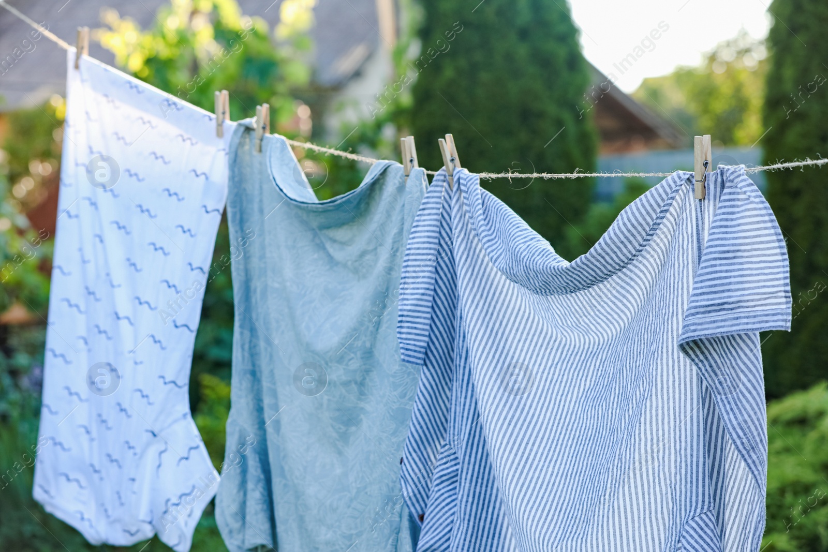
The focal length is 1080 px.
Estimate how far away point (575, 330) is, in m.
1.198
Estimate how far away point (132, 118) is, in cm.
144.7
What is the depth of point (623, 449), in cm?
115.8
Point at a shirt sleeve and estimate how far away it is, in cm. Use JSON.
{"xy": [740, 268], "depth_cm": 111.5}
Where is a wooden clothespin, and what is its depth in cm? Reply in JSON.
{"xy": [701, 163], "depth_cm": 114.5}
